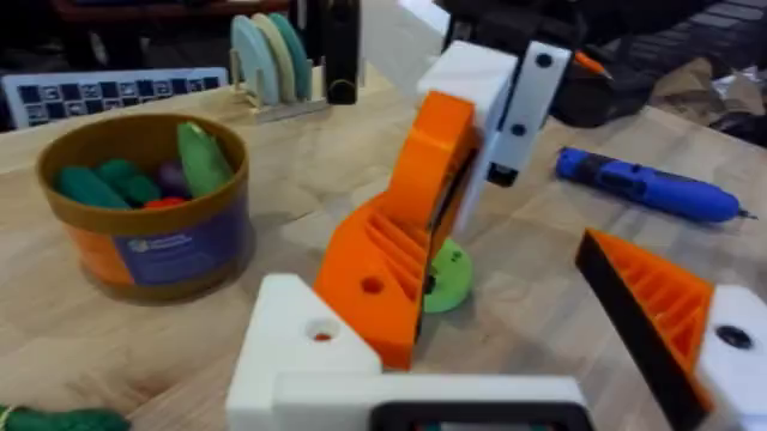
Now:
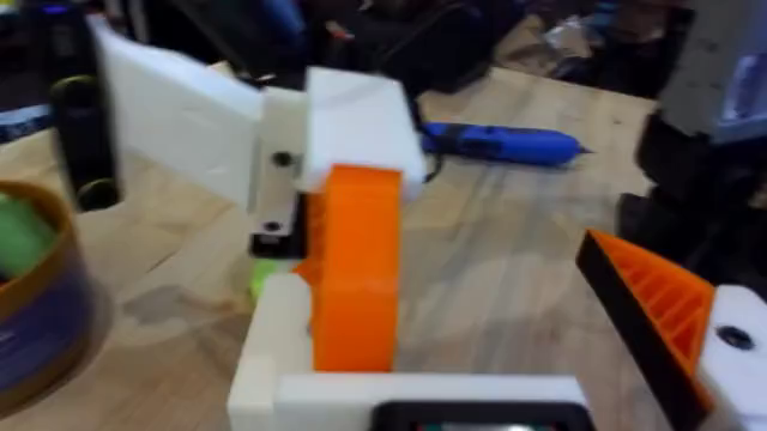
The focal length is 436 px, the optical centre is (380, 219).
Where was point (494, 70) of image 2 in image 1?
[648, 108]
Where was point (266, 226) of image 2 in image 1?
hidden
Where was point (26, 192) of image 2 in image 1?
[215, 131]
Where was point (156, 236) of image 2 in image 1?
[298, 195]
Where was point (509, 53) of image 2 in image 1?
[667, 95]
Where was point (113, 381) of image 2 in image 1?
[246, 306]
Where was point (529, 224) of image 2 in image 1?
hidden
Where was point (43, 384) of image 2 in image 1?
[195, 291]
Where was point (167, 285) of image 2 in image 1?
[300, 239]
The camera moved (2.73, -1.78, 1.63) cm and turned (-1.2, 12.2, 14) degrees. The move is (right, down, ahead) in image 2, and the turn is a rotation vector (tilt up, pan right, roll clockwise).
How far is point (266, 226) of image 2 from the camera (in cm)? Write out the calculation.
In image 1: hidden, so can't triangulate
Depth by eye ~ 22.5 cm
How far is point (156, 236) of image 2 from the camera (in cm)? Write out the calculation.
In image 1: (298, 195)
Lens distortion: small
Without the rotation = (298, 195) rotated by (1.2, -12.2, -14) degrees = (192, 218)
Parallax in x = 192 - 156 = 36 px
Pixels from centre = 192 - 380 = -188 px
Depth = (focal length * move right - pixels from centre * move ahead) / parallax = (436 * 2.73 - (-188) * 1.63) / 36 = (1190.28 - (-306.44)) / 36 = 1496.72 / 36 = 41.6 cm
